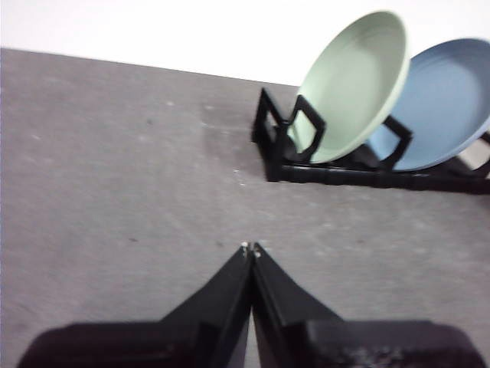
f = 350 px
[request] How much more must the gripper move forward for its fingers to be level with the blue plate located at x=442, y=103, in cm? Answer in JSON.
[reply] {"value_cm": 36.0}
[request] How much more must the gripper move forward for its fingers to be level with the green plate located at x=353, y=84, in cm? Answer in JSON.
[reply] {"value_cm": 36.2}
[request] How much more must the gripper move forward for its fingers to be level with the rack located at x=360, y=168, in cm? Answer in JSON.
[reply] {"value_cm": 32.3}
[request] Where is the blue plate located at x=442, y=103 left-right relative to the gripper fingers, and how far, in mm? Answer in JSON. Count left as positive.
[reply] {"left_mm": -256}
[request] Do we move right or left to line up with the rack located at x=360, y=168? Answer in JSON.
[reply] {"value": "right"}
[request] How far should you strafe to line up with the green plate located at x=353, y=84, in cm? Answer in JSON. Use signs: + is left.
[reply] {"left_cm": -13.5}
